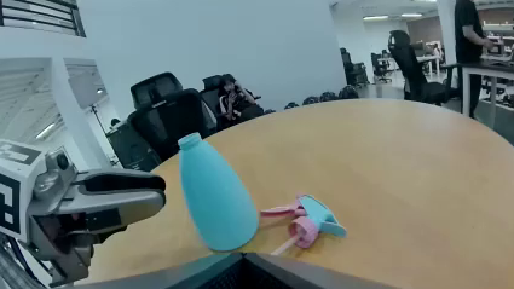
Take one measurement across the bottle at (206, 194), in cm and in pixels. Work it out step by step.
True span ≈ 7.1 cm
Edges: (186, 204), (239, 178)
Apparent span = √((239 − 186)² + (204 − 178)²) = 59 px
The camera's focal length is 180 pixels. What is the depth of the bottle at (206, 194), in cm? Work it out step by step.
Depth = focal length × true span / apparent span = 180 × 7.1 / 59 = 21.7 cm
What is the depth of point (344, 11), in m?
3.195
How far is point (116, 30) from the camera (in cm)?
198.7
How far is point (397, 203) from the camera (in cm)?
19.3
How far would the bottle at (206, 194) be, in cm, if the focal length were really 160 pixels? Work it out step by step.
Depth = focal length × true span / apparent span = 160 × 7.1 / 59 = 19.3 cm
